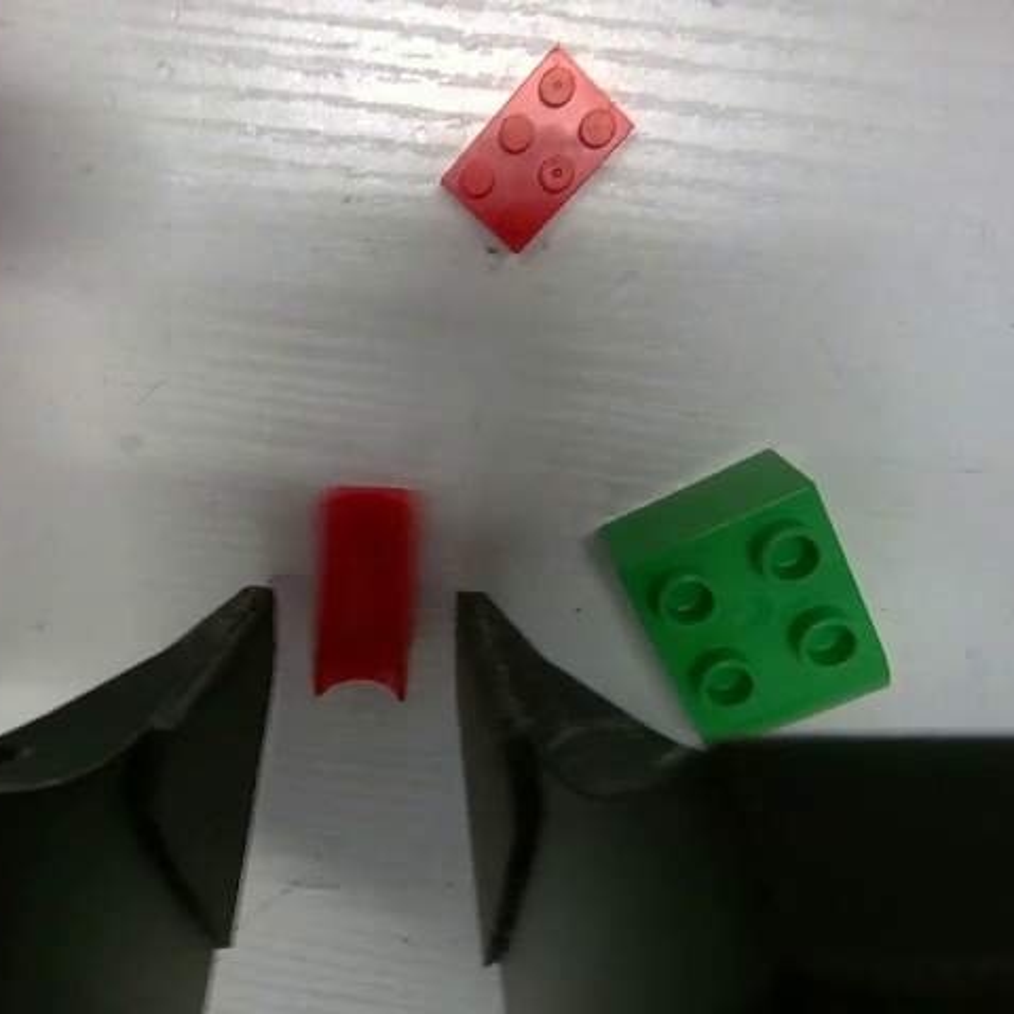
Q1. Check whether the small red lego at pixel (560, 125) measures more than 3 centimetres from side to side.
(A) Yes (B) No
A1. B

